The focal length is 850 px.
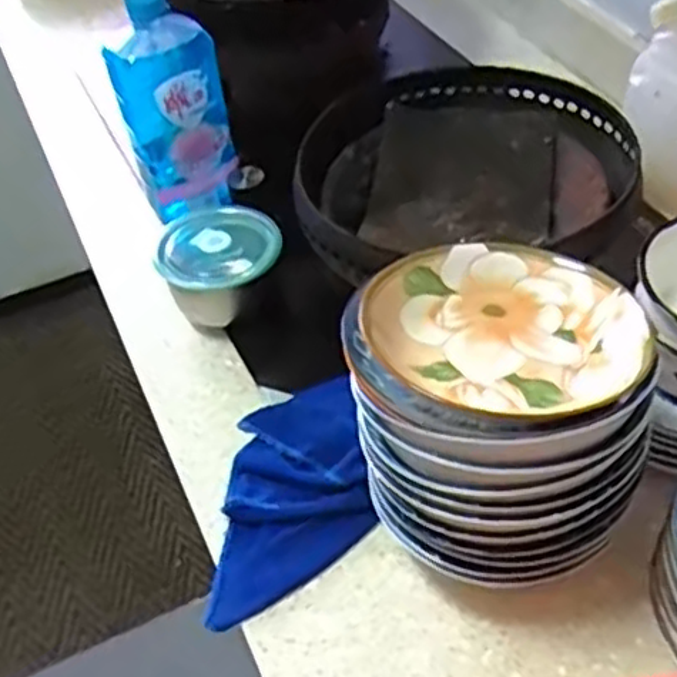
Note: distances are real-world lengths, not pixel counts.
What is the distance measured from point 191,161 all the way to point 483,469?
50.9 cm

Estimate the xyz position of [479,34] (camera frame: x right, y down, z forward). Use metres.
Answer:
(0.188, -0.401, 1.175)

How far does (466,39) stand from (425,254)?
2.297 feet

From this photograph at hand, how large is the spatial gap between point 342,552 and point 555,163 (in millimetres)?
424

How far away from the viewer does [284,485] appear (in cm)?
66.1

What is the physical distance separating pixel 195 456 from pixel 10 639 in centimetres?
97.0

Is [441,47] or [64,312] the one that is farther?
[64,312]

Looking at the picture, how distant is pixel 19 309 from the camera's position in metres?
1.88

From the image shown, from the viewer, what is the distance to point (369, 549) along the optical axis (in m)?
0.62

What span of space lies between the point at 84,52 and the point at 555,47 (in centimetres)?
72.4

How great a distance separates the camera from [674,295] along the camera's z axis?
66.8 centimetres

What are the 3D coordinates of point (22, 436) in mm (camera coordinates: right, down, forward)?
(-620, 194, 1658)

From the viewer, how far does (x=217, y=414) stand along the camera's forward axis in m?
0.73

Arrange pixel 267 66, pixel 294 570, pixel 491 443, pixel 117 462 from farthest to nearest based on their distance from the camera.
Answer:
pixel 117 462 → pixel 267 66 → pixel 294 570 → pixel 491 443

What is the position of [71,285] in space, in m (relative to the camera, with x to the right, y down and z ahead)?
(-0.578, -0.111, 1.868)

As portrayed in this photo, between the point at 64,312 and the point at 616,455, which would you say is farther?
the point at 64,312

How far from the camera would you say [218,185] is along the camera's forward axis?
0.89 m

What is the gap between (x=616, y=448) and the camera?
48.2 cm

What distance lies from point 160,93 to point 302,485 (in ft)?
1.30

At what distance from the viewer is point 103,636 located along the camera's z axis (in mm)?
1405

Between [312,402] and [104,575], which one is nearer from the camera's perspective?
[312,402]

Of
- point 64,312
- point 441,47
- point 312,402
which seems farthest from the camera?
point 64,312

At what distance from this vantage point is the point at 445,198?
2.654 ft
